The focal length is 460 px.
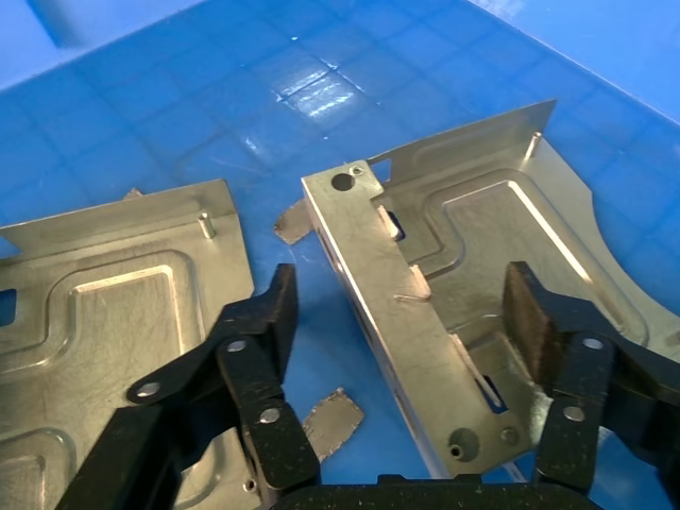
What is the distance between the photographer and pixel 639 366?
10.3 centimetres

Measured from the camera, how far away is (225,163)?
221mm

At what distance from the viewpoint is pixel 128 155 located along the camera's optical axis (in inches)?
8.92

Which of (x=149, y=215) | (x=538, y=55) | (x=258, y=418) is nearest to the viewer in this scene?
(x=258, y=418)

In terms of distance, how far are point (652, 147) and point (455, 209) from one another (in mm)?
112

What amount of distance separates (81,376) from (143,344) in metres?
0.023

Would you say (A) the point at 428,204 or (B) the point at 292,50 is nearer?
(A) the point at 428,204

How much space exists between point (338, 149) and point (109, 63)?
5.58 inches

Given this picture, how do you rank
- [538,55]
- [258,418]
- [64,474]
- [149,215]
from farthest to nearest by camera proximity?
1. [538,55]
2. [149,215]
3. [64,474]
4. [258,418]

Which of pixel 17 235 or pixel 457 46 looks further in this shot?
pixel 457 46

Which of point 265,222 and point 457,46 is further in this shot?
point 457,46

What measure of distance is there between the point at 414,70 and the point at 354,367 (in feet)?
0.539

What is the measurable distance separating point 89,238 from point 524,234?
0.181 meters

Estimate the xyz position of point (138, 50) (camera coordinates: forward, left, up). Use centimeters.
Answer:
(26.5, 11.2, 11.4)

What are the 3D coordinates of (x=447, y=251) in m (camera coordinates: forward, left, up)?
(0.186, -0.044, 0.001)

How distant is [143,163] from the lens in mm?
223

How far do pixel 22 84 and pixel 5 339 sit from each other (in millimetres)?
151

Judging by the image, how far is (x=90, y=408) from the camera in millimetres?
165

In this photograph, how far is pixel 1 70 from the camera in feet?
0.811

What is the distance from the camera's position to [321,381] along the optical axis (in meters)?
0.168

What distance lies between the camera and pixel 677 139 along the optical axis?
0.219 metres

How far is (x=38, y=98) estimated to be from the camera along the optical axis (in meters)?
0.250

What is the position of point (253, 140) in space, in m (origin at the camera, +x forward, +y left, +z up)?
(0.227, 0.041, 0.055)
